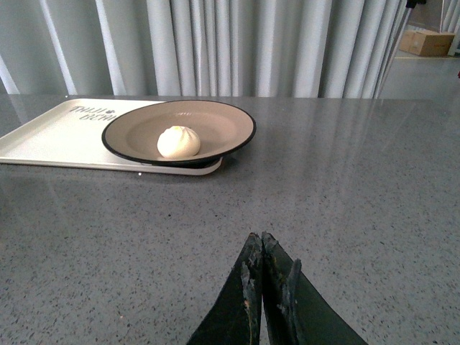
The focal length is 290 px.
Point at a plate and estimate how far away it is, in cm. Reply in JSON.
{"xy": [224, 127], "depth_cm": 46.6}
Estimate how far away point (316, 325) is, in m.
0.06
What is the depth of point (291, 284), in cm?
7.2
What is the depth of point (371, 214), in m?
0.34
